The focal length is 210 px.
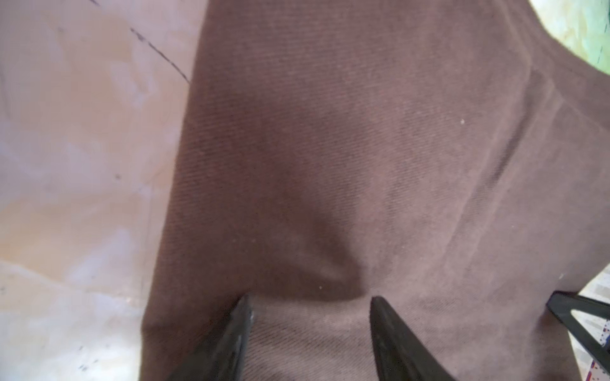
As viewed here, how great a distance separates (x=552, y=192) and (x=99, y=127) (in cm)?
24.5

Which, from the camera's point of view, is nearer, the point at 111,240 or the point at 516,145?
the point at 111,240

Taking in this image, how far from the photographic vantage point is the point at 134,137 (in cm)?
7.9

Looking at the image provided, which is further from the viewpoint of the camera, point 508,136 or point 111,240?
point 508,136

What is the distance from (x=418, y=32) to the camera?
0.262 feet

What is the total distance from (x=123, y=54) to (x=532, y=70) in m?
0.183

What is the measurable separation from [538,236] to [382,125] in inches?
6.20

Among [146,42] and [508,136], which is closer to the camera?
[146,42]

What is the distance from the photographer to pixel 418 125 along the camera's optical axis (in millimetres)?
89

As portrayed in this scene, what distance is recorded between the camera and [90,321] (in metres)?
0.082

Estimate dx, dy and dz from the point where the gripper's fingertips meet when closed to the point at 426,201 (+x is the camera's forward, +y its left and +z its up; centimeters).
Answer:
(0.6, -5.6, 4.5)

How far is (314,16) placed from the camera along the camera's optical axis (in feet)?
0.234

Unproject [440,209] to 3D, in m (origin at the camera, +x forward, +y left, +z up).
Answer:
(0.105, -0.064, -0.009)

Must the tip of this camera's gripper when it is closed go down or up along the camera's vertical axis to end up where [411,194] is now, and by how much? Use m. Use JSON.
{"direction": "up", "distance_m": 0.048}

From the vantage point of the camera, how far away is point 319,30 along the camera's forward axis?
0.238 feet

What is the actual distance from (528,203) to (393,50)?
135 mm

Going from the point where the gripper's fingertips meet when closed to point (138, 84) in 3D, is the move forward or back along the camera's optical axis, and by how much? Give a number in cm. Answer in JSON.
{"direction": "back", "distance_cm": 1.9}

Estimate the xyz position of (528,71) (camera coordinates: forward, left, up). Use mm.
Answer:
(108, -111, 55)

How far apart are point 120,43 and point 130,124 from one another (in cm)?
2.5

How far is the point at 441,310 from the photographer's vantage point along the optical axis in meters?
0.128

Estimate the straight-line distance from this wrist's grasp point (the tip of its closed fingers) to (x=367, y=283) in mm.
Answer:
35

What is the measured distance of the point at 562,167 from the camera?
0.451 feet

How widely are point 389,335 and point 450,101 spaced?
0.091 metres

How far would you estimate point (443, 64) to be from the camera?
0.088 meters

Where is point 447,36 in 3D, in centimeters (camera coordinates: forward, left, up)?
(8.6, -5.6, 5.7)
